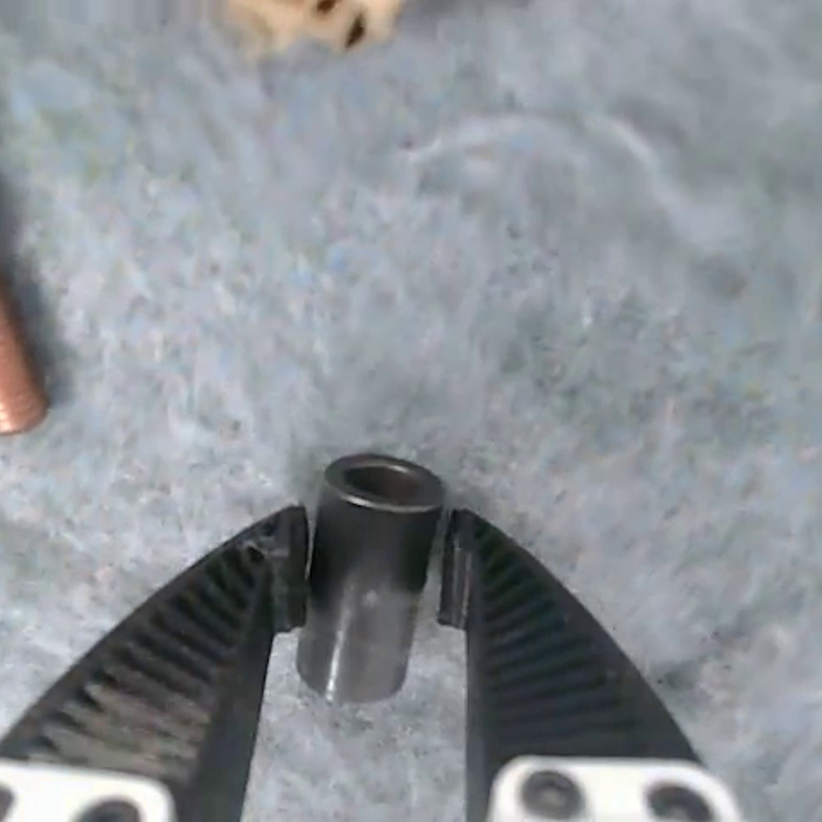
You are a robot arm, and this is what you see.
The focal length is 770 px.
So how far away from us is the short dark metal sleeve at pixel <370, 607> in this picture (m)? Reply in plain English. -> The estimated depth of the short dark metal sleeve at pixel <370, 607> from the camera is 0.114 metres.
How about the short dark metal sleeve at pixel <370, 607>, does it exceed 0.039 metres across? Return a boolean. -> False
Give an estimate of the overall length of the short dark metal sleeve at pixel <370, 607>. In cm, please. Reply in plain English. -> The object referred to as the short dark metal sleeve at pixel <370, 607> is roughly 3.9 centimetres long.
